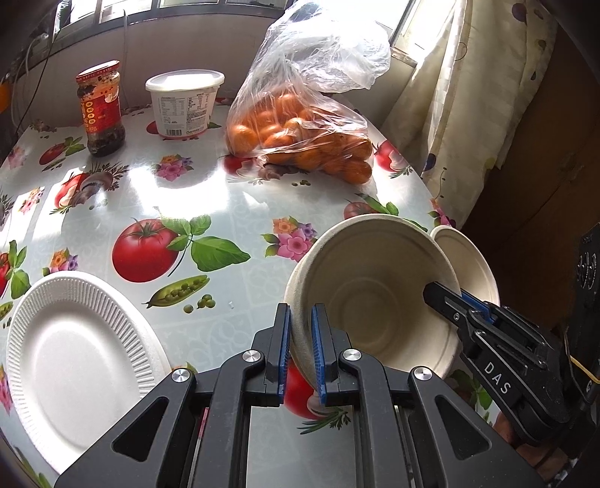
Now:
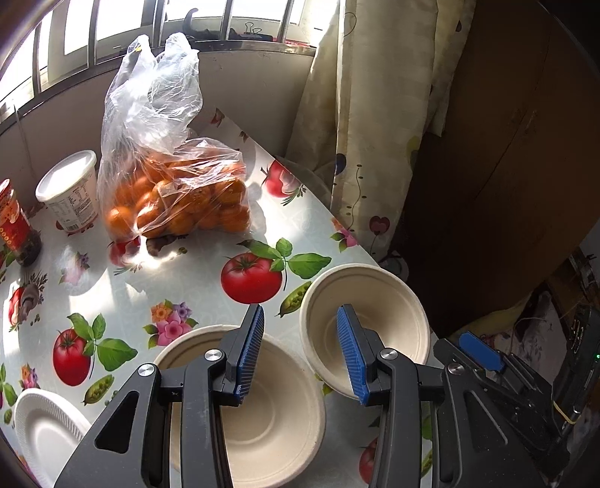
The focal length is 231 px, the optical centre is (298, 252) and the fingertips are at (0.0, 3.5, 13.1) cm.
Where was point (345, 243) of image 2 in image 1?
[439, 220]
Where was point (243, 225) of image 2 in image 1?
[365, 180]
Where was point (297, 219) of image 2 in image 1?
[402, 192]
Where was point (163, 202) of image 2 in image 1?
[303, 133]
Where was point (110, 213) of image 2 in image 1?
[237, 126]
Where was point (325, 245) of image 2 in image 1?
[423, 218]
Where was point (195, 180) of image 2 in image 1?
[336, 127]
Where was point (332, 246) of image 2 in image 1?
[428, 220]
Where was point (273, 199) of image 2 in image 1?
[382, 171]
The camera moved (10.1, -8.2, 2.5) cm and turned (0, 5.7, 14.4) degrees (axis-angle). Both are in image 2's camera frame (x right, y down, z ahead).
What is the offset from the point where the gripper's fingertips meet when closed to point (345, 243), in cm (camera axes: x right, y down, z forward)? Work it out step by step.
In image 1: (439, 220)
Lens distortion: too large to triangulate
Depth ≈ 28.7 cm
Right of the camera = (x - centre x) * depth / focal length = (345 - 298) * 28.7 / 231 = 5.8 cm
Down from the camera = (y - centre y) * depth / focal length = (243 - 252) * 28.7 / 231 = -1.1 cm
Offset = (right, down, depth) - fingertips = (5.8, -1.1, 28.7) - (0.0, 3.5, 13.1) = (5.8, -4.6, 15.6) cm
Is that point where the fingertips would close? no
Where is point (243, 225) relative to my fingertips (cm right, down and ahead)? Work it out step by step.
In image 1: (365, 180)
Lens distortion: small
Without the rotation = (365, 180) rotated by (0, -5.7, -14.4) degrees = (322, 170)
Shift in x = 322 - 243 = 79 px
Pixels from centre = 322 - 298 = 24 px
Depth = (focal length * move right - pixels from centre * move ahead) / shift = (231 * 10.1 - 24 * 2.5) / 79 = (2333.1 - 60) / 79 = 2273.1 / 79 = 28.8 cm
Right of the camera = (x - centre x) * depth / focal length = (243 - 298) * 28.8 / 231 = -6.9 cm
Down from the camera = (y - centre y) * depth / focal length = (225 - 252) * 28.8 / 231 = -3.4 cm
Offset = (right, down, depth) - fingertips = (-6.9, -3.4, 28.8) - (0.0, 3.5, 13.1) = (-6.9, -6.9, 15.7) cm
Is that point where the fingertips would close? no
